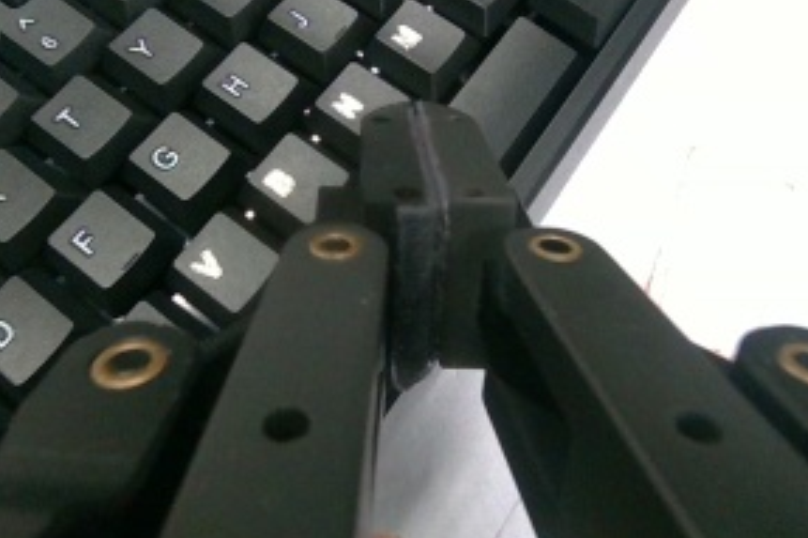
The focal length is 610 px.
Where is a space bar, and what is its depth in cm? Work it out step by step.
Location: (510, 94)
Edge pixels: (480, 70), (546, 114)
Apparent size = √((546 − 480)² + (114 − 70)²) = 79 px
True size ≈ 1.5 cm
Depth = focal length × true size / apparent size = 610 × 1.5 / 79 = 11.6 cm
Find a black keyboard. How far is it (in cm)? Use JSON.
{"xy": [68, 122], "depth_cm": 10.9}
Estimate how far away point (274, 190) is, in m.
0.106
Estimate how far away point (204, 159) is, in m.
0.108
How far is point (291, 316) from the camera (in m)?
0.065
